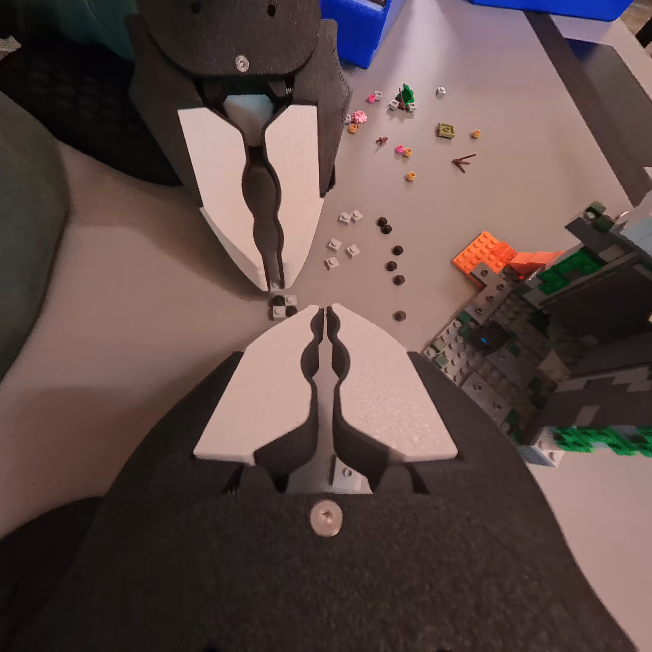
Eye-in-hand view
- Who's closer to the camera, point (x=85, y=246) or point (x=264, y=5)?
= point (x=264, y=5)
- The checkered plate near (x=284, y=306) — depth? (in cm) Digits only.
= 18.3
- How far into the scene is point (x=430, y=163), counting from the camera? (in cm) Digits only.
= 26.3
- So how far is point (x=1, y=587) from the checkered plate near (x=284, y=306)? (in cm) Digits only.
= 17.1
